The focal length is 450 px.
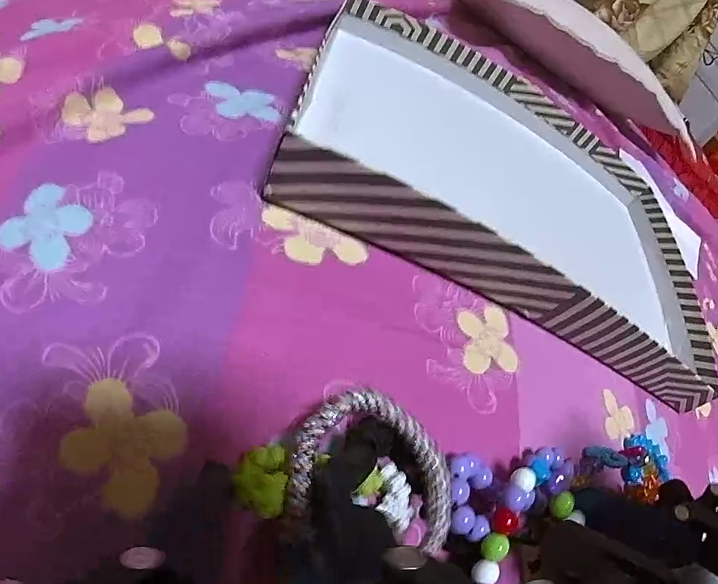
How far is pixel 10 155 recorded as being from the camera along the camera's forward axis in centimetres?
14.2

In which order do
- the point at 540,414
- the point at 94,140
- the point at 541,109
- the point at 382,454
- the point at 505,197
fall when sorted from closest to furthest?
1. the point at 382,454
2. the point at 94,140
3. the point at 540,414
4. the point at 505,197
5. the point at 541,109

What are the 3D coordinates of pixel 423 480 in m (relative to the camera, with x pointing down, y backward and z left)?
(0.058, -0.132, -0.022)

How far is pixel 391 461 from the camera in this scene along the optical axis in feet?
0.445

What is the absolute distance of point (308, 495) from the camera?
0.111 m

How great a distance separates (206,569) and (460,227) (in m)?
0.153

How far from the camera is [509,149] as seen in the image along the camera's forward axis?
0.320 m

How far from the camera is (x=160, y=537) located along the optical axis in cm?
7.5

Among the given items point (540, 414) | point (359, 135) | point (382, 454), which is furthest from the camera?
point (359, 135)

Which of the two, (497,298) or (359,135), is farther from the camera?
(359,135)

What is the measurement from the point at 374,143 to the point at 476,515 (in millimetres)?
191

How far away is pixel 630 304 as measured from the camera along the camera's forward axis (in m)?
0.297

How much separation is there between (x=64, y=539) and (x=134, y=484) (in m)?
0.027

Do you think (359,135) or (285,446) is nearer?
(285,446)

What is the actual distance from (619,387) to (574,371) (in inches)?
1.92

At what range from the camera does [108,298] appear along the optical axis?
0.133m

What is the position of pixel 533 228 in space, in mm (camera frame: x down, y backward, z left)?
(-43, -274, -113)

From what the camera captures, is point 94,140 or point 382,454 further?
point 94,140

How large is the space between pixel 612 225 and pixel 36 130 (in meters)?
0.414

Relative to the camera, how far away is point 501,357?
0.201 meters

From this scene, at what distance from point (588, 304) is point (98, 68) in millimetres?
264

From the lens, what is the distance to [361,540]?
8.1 centimetres

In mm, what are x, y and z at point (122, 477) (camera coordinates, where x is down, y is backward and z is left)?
(52, -107, 66)
